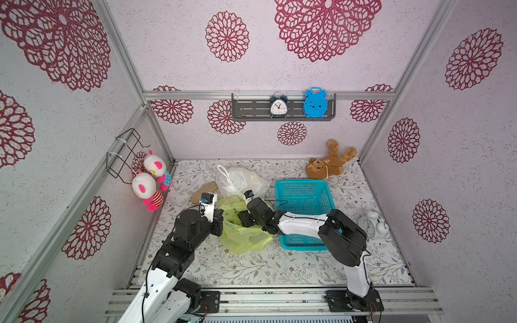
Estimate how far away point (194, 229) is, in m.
0.546
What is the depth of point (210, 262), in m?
0.853
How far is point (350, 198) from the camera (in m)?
1.067
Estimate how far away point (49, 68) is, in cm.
54.1
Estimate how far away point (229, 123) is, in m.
1.090
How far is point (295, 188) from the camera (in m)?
1.126
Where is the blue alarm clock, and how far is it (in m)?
(315, 102), 0.917 m
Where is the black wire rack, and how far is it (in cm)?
(121, 158), 76.9 cm
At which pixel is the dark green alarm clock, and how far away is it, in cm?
(278, 106), 91.5 cm
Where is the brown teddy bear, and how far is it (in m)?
(317, 169), 1.075 m
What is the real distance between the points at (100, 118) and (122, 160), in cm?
16.0
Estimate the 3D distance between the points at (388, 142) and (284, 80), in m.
0.636
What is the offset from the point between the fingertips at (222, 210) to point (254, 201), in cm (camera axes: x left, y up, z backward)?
-11.6, 3.3, 0.0
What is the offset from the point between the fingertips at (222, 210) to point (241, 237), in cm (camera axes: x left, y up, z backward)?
-7.4, -9.1, 3.6
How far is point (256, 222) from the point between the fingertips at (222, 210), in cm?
14.3
